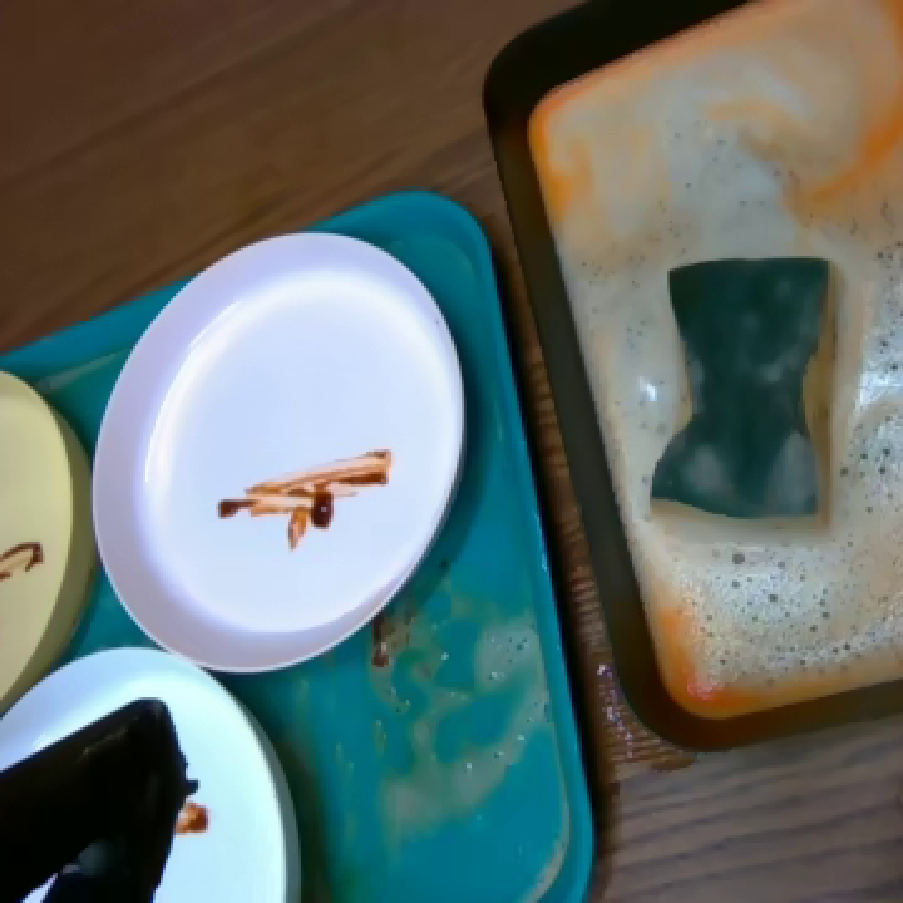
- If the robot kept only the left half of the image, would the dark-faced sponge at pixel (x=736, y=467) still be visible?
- No.
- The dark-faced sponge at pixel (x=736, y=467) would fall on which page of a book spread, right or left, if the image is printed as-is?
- Right.
